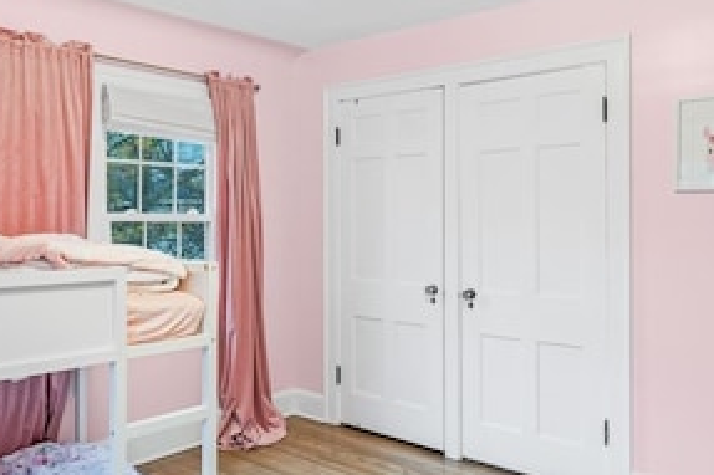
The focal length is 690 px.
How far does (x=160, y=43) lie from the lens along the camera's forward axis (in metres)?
3.61

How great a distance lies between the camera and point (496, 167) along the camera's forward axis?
3.62m

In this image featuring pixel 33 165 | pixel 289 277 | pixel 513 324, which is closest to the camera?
pixel 33 165

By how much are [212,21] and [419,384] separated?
7.51ft

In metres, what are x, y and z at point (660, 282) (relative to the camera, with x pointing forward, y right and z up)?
(3.14, 1.28, -0.19)

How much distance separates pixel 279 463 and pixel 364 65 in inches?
90.4

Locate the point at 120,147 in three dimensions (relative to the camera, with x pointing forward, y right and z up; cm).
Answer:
(350, -124, 47)

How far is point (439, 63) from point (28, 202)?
2218 millimetres

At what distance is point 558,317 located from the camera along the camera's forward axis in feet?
11.2

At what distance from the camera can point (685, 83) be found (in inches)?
121

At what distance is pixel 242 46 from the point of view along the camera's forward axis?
4.08 m

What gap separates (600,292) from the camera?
10.8ft

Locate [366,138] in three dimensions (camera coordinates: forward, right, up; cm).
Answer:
(414, 4, 59)

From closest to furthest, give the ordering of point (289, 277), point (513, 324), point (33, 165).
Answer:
point (33, 165) → point (513, 324) → point (289, 277)

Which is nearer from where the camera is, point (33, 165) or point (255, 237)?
point (33, 165)

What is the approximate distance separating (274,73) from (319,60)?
288mm

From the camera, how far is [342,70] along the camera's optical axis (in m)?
4.22

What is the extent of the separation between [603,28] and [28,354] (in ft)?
9.08

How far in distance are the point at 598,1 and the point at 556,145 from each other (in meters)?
0.66

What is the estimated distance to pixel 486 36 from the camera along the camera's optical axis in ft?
12.0

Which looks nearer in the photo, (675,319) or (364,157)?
(675,319)

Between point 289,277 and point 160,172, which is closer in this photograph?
point 160,172

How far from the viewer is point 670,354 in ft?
10.2
